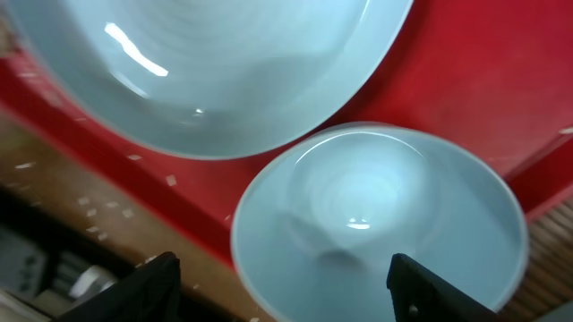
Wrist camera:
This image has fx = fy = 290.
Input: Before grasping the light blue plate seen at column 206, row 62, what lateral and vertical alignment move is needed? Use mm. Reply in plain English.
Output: The planar move that aligns the end effector with the light blue plate seen at column 206, row 62 is 41 mm left and 55 mm up.
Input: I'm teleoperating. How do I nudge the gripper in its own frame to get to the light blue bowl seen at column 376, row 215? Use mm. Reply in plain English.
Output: The hand-frame displacement from the fingertips to the light blue bowl seen at column 376, row 215 is 55 mm right, 31 mm down and 72 mm forward.
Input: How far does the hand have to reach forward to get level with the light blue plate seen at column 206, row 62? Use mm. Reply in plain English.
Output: The approach depth from the fingertips to the light blue plate seen at column 206, row 62 is about 87 mm.
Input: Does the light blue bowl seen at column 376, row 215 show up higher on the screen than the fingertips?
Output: Yes.
